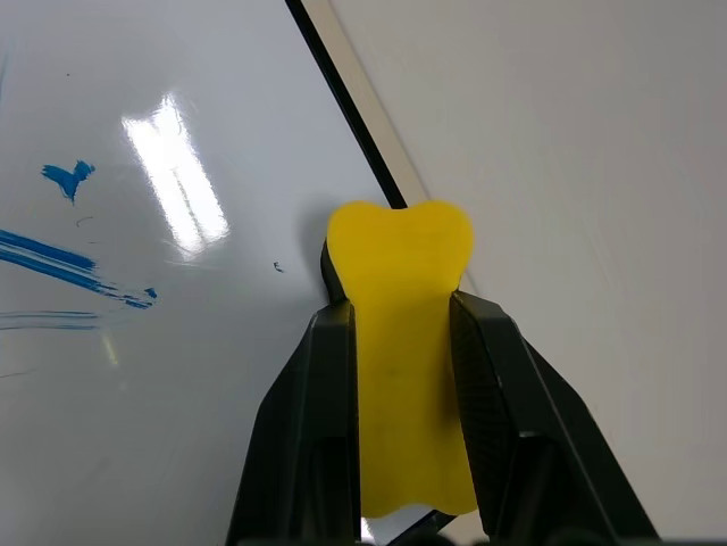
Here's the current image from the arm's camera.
Please report the distance between the lens and the strokes @ (68, 267). I need it in centimetres. Answer: 9.6
Distance of point (383, 349) from the lens? I need it in centimetres. Answer: 9.5
Give the depth of point (201, 105) relative to the camera. I need it in centimetres. Answer: 10.7
Tell me the distance from the viewpoint to point (219, 346). I need it in centimetres. Answer: 10.2
What's the distance from my viewpoint to point (164, 239)? I need it in centimetres. Answer: 10.2
